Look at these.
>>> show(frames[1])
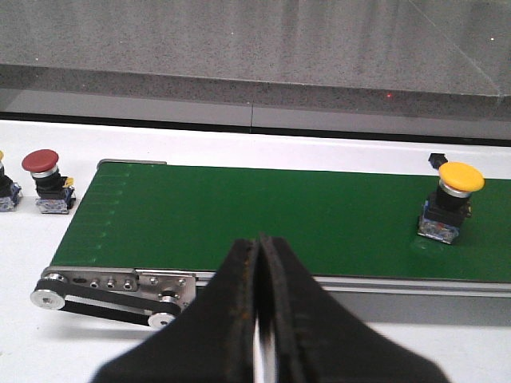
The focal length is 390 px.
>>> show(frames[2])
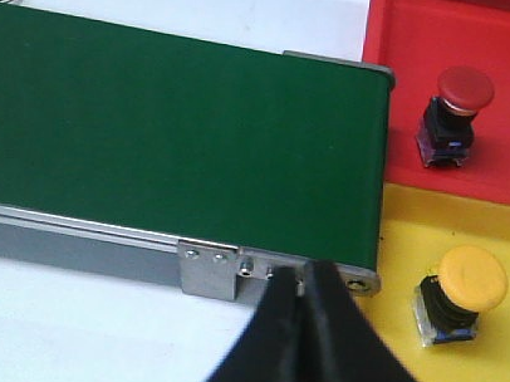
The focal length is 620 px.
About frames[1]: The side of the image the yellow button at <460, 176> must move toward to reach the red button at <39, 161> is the left.
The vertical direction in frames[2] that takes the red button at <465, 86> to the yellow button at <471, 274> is down.
